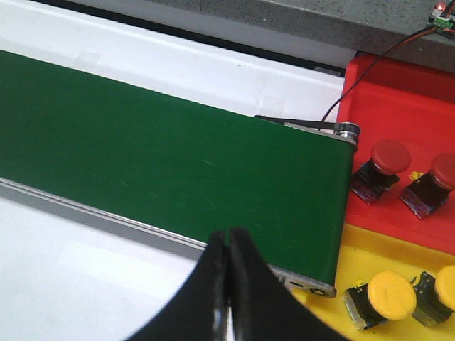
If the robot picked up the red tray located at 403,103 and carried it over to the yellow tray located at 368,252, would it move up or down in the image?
down
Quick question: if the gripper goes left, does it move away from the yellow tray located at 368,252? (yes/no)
Yes
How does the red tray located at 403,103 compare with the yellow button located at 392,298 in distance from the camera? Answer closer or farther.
farther
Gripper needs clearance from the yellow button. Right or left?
left
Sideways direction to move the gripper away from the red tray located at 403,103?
left
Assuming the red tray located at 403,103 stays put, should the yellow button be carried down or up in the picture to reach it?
up
